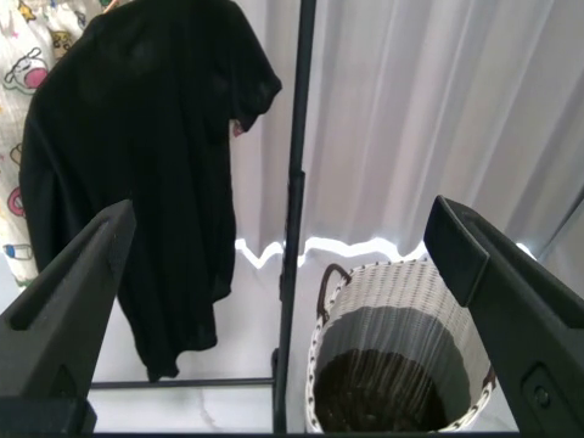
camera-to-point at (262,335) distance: 129 centimeters.
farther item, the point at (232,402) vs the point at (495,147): The point at (495,147).
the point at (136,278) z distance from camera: 64 centimeters.
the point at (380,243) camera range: 171 centimeters.
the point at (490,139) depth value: 145 centimeters.
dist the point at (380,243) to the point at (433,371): 75 centimeters.
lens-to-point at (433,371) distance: 102 centimeters.
